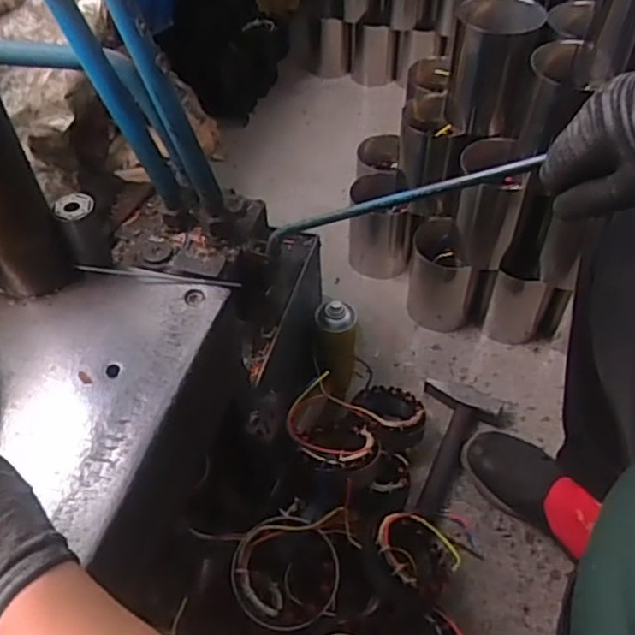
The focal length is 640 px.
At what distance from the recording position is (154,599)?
2.673ft

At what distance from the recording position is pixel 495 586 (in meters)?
0.844

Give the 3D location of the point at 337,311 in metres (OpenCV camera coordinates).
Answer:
(0.030, -0.008, 0.939)

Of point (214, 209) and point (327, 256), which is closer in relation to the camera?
point (214, 209)

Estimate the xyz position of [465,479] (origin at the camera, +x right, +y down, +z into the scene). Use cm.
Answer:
(22.0, 24.0, 94.7)

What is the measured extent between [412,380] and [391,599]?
1.285 ft

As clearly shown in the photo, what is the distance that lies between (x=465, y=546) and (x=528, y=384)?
0.300 meters

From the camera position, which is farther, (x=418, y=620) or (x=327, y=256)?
(x=327, y=256)

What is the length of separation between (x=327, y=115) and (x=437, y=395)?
85.4 cm

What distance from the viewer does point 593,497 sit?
2.569ft

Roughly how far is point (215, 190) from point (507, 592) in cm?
63.4

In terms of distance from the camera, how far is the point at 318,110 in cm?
160.1

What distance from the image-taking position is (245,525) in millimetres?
827

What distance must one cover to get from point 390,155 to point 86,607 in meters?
1.135

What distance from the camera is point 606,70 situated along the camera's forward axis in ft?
2.617

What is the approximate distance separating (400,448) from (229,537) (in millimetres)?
287

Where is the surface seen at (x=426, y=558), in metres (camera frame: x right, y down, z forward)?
(0.138, 0.304, 0.807)

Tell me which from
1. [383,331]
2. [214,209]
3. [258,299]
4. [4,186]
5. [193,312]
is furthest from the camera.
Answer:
[383,331]

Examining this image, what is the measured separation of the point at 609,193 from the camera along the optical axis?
45.4 cm

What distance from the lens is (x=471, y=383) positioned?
1054 mm

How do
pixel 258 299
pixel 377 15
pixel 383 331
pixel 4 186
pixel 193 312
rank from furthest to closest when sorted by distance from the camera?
pixel 377 15
pixel 383 331
pixel 258 299
pixel 193 312
pixel 4 186

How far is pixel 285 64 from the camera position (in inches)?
66.51

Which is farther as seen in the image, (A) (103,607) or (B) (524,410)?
(B) (524,410)
